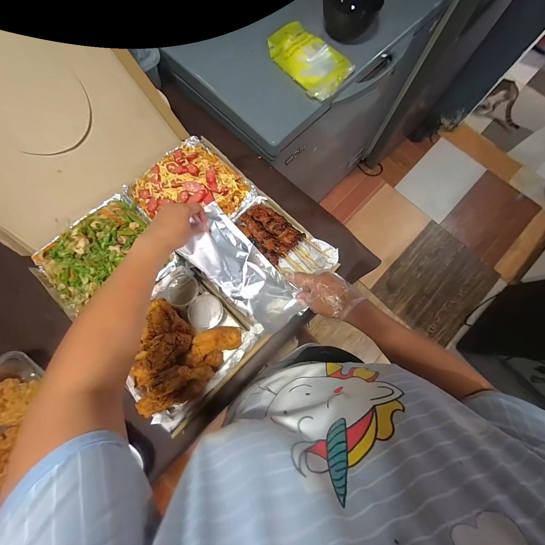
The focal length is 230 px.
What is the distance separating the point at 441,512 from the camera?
0.149 m

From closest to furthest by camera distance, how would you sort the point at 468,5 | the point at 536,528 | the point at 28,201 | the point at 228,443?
the point at 536,528 < the point at 228,443 < the point at 28,201 < the point at 468,5

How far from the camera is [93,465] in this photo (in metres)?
0.164

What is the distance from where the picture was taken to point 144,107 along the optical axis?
54.4 centimetres

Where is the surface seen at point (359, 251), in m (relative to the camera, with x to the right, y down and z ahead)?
(0.214, -0.051, 0.567)

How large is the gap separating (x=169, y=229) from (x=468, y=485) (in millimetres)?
408

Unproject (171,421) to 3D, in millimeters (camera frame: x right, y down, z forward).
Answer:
(-181, 268, 415)

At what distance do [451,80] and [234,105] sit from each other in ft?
4.318

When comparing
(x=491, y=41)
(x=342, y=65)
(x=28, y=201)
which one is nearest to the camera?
(x=28, y=201)

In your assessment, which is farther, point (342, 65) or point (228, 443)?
point (342, 65)

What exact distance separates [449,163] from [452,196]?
0.665ft

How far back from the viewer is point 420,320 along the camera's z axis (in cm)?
124.6

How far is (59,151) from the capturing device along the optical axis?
500 mm

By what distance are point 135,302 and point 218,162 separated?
383 mm

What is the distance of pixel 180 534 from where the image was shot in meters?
0.159

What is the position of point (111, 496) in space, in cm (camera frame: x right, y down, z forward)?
(-10.8, 15.0, 15.5)

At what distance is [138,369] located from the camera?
0.434 m

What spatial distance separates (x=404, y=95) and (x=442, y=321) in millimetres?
1126

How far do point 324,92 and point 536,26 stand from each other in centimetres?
125.4

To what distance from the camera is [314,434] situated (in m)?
0.230

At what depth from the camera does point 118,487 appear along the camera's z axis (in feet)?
0.534

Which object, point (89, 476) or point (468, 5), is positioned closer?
point (89, 476)

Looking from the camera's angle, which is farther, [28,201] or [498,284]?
[498,284]
